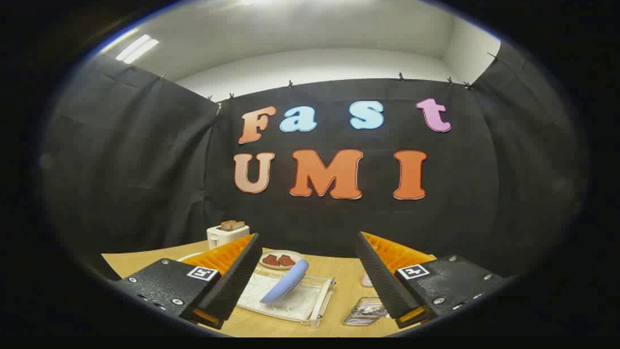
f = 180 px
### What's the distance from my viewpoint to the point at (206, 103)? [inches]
approximately 43.8 in

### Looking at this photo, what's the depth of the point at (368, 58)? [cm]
approximately 122.9 cm

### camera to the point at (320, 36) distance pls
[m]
approximately 1.219 m

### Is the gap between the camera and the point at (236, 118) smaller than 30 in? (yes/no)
no

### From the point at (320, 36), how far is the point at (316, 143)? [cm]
approximately 129.0 cm

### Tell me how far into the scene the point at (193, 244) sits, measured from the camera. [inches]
approximately 29.0 in

